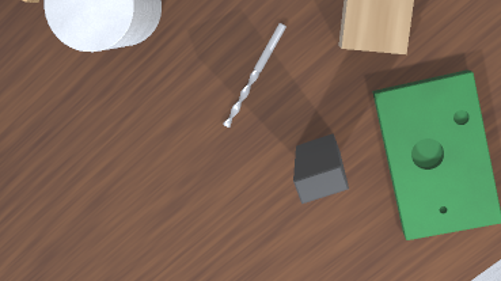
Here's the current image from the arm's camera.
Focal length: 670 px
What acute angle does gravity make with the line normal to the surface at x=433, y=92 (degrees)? approx. 0 degrees
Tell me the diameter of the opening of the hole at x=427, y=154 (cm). approx. 1.9 centimeters
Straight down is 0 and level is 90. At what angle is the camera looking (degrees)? approx. 12 degrees
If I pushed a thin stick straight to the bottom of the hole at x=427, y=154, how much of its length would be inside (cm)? approx. 0.7 centimeters
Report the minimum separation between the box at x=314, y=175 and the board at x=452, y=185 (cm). approx. 2.7 centimeters
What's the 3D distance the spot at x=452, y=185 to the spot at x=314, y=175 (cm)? approx. 11.7 centimeters
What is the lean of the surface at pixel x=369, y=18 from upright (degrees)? approx. 90 degrees
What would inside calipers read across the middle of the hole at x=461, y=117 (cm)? approx. 0.9 centimeters
